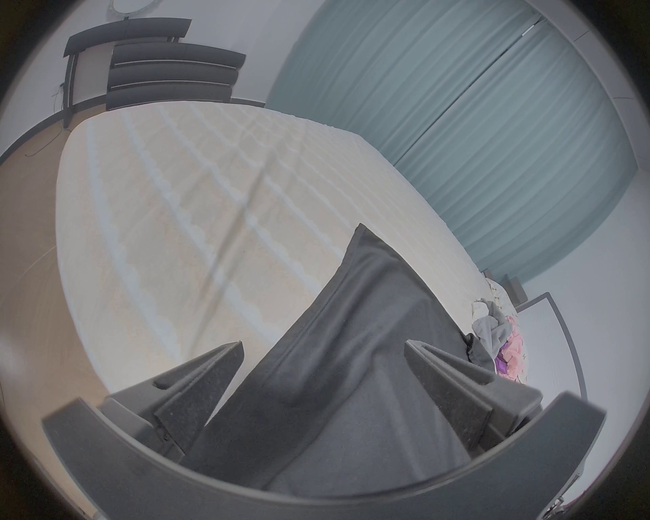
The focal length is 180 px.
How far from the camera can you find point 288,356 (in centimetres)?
14.6

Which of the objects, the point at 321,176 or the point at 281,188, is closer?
the point at 281,188

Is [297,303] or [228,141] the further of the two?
[228,141]

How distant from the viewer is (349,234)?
0.307 m

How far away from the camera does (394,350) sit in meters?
0.216

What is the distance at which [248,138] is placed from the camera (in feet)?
1.013

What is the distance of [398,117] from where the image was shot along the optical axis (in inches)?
44.13

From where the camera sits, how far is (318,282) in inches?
8.51

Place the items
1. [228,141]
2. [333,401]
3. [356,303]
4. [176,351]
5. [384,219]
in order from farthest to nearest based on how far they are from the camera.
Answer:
[384,219] > [228,141] > [356,303] > [333,401] > [176,351]

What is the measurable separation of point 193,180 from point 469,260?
4.704 feet

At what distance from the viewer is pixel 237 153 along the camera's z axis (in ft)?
0.866

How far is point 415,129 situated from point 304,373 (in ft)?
5.496

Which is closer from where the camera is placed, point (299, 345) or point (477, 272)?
point (299, 345)

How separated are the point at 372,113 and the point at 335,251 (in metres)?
1.593

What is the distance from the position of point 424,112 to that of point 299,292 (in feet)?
5.423

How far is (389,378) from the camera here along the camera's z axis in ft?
0.619

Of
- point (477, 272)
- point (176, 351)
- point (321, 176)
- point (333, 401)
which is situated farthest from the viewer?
point (477, 272)

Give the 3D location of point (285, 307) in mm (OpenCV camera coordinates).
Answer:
(-40, 50, 177)

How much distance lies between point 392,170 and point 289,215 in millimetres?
984

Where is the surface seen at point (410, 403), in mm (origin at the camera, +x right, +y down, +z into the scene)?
(118, 195, 183)

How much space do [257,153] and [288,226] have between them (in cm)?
18.2

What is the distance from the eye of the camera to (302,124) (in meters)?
0.554

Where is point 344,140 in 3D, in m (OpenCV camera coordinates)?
(0.101, -0.580, 0.752)
